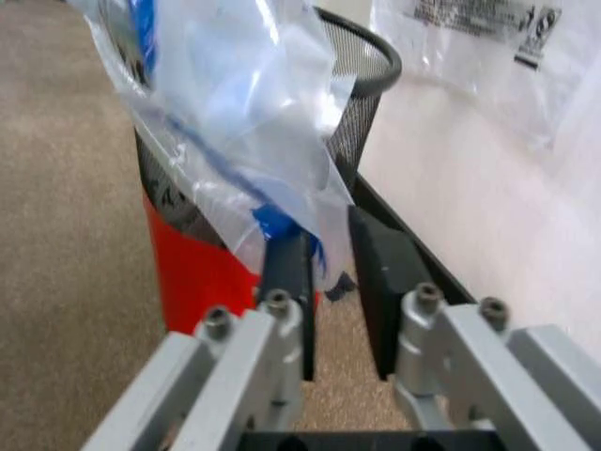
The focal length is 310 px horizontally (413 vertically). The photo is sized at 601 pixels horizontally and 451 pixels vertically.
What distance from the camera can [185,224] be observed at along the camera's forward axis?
0.786ft

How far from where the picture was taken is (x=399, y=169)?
517 millimetres

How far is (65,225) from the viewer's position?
43.2cm

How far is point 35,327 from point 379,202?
505mm

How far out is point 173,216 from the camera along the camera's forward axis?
0.794 feet

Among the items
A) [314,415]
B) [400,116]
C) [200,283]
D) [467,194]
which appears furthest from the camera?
[400,116]

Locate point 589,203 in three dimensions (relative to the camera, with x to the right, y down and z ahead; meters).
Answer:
(0.302, -0.019, 0.311)

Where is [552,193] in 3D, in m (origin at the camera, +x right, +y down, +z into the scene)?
(0.284, -0.029, 0.334)

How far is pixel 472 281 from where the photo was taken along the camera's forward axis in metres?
0.426

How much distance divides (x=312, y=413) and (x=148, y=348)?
0.191 m

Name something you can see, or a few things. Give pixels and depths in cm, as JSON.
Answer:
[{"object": "bin", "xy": [188, 272], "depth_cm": 26.2}]

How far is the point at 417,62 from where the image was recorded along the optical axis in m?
0.440

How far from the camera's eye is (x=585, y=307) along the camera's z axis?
32.3cm

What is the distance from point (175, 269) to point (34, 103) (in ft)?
2.013

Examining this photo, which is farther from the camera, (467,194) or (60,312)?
(467,194)

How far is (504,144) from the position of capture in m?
0.367

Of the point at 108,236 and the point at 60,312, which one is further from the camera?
the point at 108,236

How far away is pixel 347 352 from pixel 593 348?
26.3 centimetres
